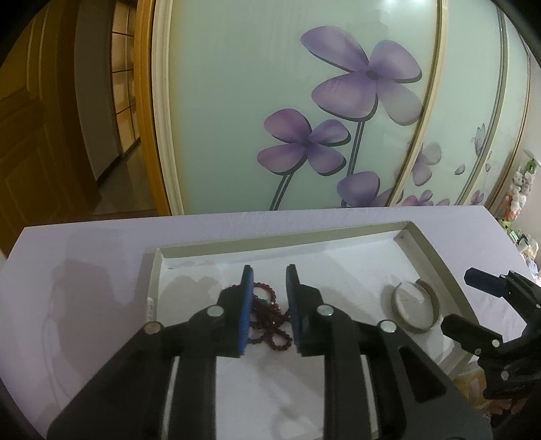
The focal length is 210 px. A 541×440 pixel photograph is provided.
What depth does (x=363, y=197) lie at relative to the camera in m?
0.734

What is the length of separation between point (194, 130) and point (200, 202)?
23.2 cm

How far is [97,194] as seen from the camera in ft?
4.259

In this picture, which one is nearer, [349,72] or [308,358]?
[308,358]

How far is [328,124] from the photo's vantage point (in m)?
0.519

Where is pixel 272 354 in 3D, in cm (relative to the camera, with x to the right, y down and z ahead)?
(0.2, 10.0, 13.3)

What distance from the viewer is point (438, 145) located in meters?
0.650

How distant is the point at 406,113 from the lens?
0.509 meters

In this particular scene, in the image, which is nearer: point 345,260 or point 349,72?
point 345,260

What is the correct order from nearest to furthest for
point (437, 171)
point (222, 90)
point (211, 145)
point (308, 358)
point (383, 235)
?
point (308, 358) < point (383, 235) < point (222, 90) < point (211, 145) < point (437, 171)

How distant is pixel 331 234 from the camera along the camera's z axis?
0.683ft

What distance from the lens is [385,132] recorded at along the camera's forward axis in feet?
1.820

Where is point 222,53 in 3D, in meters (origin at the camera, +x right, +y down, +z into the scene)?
(-0.105, -0.379, 0.349)

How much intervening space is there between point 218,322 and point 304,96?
0.536 meters

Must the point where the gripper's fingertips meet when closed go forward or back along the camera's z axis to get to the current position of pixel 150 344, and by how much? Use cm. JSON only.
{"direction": "back", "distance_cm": 7.6}

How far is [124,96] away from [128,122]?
36.1 centimetres

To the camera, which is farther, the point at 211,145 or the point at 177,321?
the point at 211,145

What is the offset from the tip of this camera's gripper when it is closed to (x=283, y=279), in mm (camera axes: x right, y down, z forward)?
(13, 18, 52)

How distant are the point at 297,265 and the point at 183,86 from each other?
0.465m

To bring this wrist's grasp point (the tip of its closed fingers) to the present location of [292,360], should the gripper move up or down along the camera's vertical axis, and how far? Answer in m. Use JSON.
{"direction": "down", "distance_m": 0.070}

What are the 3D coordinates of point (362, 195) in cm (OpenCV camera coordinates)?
(35.1, -9.4, 72.7)

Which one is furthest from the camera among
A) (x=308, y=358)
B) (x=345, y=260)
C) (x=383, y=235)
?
(x=383, y=235)

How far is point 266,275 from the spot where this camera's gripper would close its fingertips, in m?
0.055

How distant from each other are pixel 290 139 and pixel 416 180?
670 mm

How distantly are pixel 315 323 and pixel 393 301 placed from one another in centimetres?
14.5

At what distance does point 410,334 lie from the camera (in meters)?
0.141

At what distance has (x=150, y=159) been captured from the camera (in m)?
0.460
